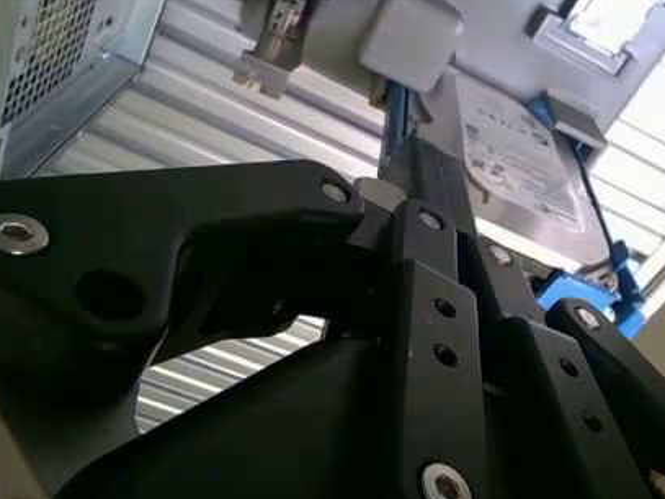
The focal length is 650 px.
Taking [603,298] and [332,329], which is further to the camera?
[603,298]

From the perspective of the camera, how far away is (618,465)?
0.075 metres

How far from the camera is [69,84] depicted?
31.1 cm

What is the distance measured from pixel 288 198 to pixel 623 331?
0.626ft

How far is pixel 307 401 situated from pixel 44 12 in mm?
225

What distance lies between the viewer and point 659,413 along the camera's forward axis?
9.6 cm

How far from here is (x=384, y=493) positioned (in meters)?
0.063

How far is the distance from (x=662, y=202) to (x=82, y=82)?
1.130ft

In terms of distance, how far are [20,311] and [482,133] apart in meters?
0.256

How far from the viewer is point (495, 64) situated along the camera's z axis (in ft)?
1.126

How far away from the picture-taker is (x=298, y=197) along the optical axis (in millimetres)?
105

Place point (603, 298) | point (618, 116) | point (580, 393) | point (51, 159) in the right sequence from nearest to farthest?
point (580, 393) < point (603, 298) < point (51, 159) < point (618, 116)

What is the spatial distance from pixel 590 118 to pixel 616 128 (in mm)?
30

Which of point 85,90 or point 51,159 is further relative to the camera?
point 85,90

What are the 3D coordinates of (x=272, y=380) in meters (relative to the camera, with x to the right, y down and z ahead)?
(-0.007, 0.015, 0.078)

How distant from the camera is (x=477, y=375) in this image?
3.21 inches

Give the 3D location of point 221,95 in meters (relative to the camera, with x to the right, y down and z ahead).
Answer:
(-0.065, -0.091, 0.382)

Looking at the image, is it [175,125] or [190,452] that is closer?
[190,452]

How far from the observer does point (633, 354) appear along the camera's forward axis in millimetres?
107

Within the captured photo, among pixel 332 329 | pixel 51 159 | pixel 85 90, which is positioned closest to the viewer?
pixel 332 329

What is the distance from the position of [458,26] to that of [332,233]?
126 mm

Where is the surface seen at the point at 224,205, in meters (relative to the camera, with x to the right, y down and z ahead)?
(-0.015, -0.006, 0.094)

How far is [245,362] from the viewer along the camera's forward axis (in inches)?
20.18
